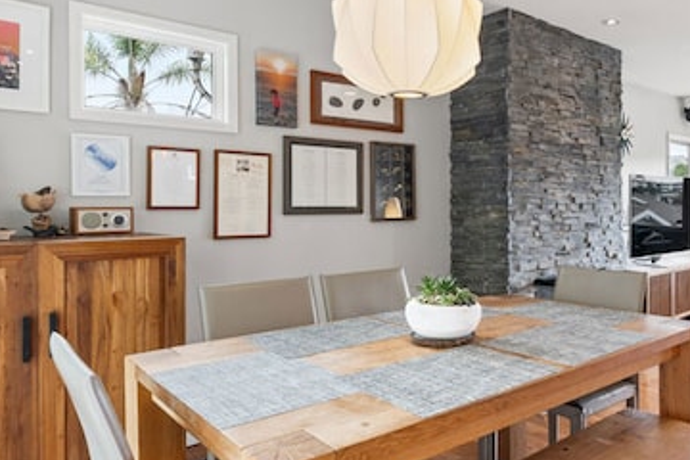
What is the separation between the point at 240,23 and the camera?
125 inches

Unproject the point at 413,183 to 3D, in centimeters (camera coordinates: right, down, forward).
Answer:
(49, -33, 382)

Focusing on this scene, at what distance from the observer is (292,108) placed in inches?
131

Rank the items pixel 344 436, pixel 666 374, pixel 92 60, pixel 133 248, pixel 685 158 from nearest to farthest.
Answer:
pixel 344 436 → pixel 666 374 → pixel 133 248 → pixel 92 60 → pixel 685 158

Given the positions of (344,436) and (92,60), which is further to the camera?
(92,60)

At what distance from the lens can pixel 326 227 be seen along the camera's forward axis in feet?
11.5

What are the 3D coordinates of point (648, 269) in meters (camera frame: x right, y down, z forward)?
(2.78, 0.37, 4.70)

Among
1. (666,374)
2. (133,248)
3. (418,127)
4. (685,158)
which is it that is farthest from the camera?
(685,158)

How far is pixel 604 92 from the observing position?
4362mm

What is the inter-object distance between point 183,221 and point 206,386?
1655mm

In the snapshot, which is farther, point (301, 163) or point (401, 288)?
point (301, 163)

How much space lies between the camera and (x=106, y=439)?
1.18m

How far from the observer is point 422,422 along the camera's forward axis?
121 cm

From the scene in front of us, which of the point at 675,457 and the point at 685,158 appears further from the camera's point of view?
the point at 685,158

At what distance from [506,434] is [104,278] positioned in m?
1.82

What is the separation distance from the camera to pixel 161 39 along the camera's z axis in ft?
9.92

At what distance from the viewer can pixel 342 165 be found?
3.52 m

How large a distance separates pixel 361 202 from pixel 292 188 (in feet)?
1.59

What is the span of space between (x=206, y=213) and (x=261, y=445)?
2098mm

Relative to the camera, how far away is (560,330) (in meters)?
1.90

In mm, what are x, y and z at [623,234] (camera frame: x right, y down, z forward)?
(2670, 49, 4950)

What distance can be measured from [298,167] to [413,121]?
94cm

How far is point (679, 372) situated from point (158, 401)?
5.57 ft
